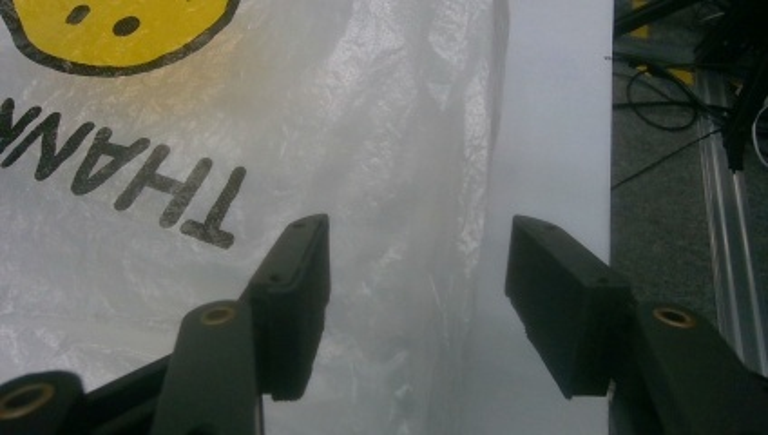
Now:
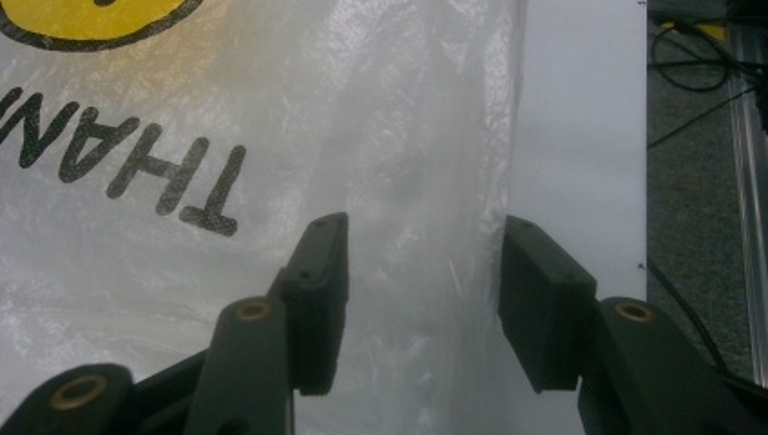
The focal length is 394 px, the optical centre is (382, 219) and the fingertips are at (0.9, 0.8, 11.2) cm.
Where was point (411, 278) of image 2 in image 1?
[393, 294]
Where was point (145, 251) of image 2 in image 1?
[146, 260]
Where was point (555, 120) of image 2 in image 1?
[529, 156]
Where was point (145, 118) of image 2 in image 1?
[155, 139]
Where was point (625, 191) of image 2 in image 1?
[593, 224]
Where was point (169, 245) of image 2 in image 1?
[168, 256]
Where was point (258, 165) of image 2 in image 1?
[256, 185]
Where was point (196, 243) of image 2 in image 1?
[194, 255]
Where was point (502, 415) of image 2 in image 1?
[477, 425]
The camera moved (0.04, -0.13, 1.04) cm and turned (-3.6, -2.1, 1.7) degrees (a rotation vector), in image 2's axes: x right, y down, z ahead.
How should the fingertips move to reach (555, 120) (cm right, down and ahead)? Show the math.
Same point in image 1: (529, 156)
Lens distortion: small
Corrected for the turn = (529, 156) rotated by (3.6, 2.1, -1.7) degrees = (545, 125)
Shift in x = 545 - 555 = -10 px
Pixels from centre = 545 - 382 = 163 px
Depth = (focal length · move right - pixels from centre · move ahead) / shift = (394 · 0.04 - 163 · 1.04) / (-10) = (15.76 - 169.52) / (-10) = -153.76 / (-10) = 15.4 cm
Right of the camera = (x - centre x) · depth / focal length = (555 - 382) · 15.4 / 394 = 6.8 cm
Down from the camera = (y - centre y) · depth / focal length = (120 - 219) · 15.4 / 394 = -3.9 cm
Offset = (right, down, depth) - fingertips = (6.8, -3.9, 15.4) - (0.9, 0.8, 11.2) = (5.9, -4.7, 4.2) cm
Would closing now pinch that exact spot? no
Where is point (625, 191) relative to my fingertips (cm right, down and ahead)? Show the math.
Same point in image 1: (593, 224)
Lens distortion: small, but the shift is too small to rely on once the turn is undone
Depth by eye ≈ 14.3 cm
Right of the camera = (x - centre x) · depth / focal length = (625 - 382) · 14.3 / 394 = 8.8 cm
Down from the camera = (y - centre y) · depth / focal length = (191 - 219) · 14.3 / 394 = -1.0 cm
Offset = (right, down, depth) - fingertips = (8.8, -1.0, 14.3) - (0.9, 0.8, 11.2) = (7.9, -1.8, 3.1) cm
Would closing now pinch that exact spot? no
